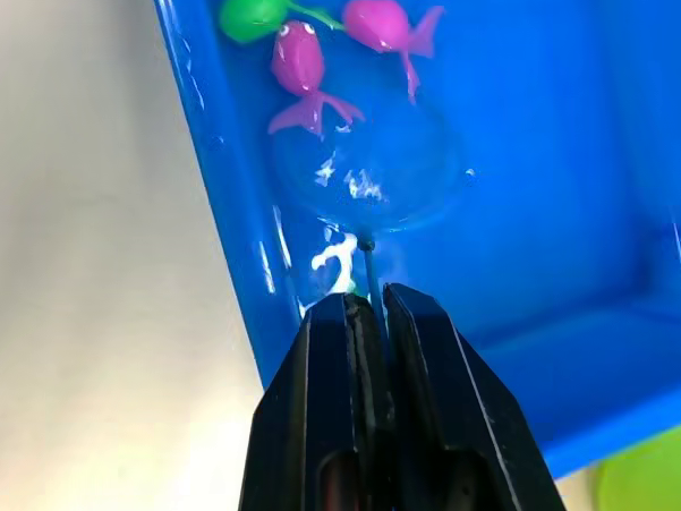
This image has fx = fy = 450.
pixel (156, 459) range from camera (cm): 18
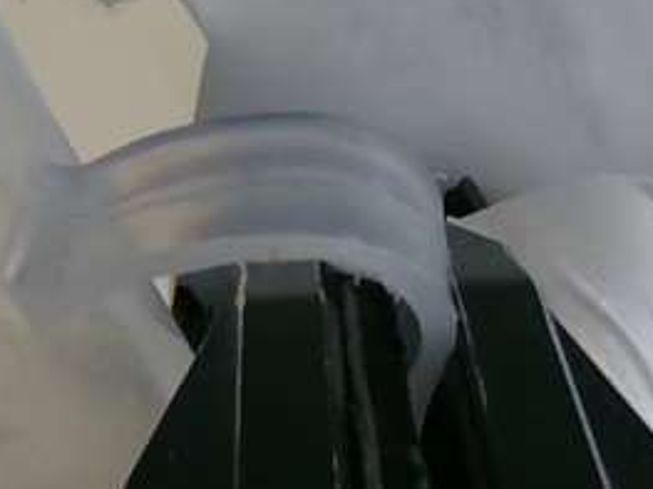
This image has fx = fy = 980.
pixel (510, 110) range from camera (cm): 78
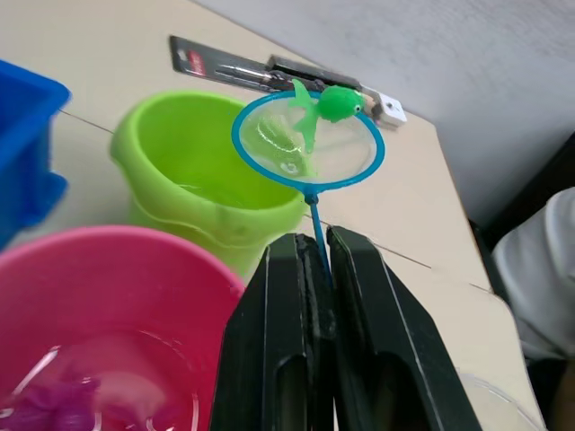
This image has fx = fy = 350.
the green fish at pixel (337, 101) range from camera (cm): 19
